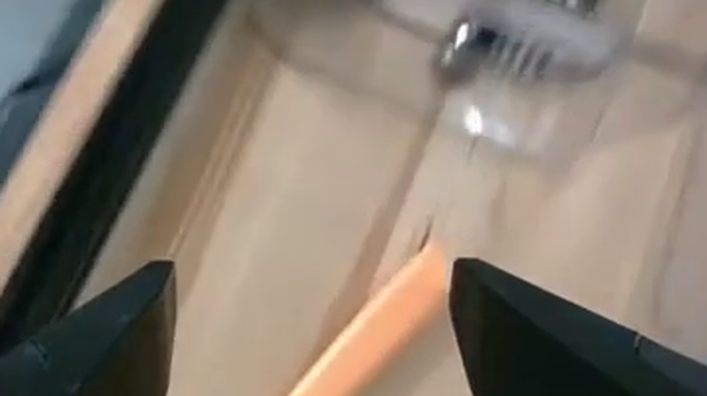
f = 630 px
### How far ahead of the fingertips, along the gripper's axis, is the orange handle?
3.6 inches.

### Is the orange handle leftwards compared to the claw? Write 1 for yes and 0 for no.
0

